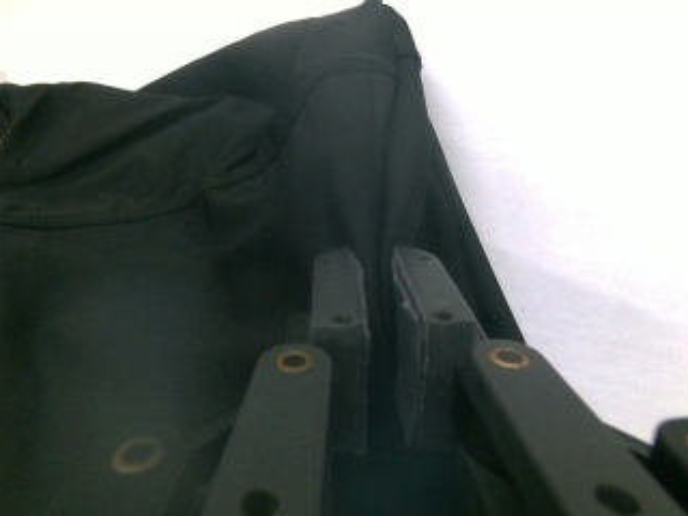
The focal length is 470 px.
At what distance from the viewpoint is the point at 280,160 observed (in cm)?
17.1

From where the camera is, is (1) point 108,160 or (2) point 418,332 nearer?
(2) point 418,332

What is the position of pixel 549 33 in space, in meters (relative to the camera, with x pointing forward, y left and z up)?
(0.193, -0.084, 0.092)

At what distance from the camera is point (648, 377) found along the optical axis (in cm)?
12.8

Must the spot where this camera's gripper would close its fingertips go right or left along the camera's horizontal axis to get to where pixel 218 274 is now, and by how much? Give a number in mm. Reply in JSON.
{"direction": "left", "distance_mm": 49}

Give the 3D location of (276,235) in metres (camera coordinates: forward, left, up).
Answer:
(0.161, 0.024, 0.008)

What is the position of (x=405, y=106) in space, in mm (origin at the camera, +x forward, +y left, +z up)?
(157, -20, 51)

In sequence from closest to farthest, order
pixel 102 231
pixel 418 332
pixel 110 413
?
1. pixel 418 332
2. pixel 110 413
3. pixel 102 231

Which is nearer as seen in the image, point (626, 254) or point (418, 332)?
point (418, 332)

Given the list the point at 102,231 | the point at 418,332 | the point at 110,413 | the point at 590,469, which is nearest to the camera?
the point at 590,469

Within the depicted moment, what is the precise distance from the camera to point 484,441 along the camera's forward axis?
0.065m

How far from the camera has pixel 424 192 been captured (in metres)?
0.141

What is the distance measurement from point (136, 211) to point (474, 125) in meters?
0.132

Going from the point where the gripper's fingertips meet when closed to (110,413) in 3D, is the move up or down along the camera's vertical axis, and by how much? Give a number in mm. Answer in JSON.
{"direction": "down", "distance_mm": 39}

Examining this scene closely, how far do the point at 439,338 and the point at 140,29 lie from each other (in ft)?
0.847

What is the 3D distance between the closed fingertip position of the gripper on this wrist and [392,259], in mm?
12

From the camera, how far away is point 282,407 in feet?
0.204

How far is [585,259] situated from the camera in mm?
146

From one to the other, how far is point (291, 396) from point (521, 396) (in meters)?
0.030

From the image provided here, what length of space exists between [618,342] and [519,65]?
114mm

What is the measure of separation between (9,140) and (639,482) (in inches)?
9.30

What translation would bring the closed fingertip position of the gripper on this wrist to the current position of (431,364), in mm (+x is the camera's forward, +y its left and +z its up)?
(-36, -9, -11)

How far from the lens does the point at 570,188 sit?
15.8 cm

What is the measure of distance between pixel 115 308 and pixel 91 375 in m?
0.025

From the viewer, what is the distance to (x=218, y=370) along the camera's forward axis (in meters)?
0.138

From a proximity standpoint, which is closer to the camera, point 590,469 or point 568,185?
point 590,469

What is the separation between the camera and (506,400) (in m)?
0.060
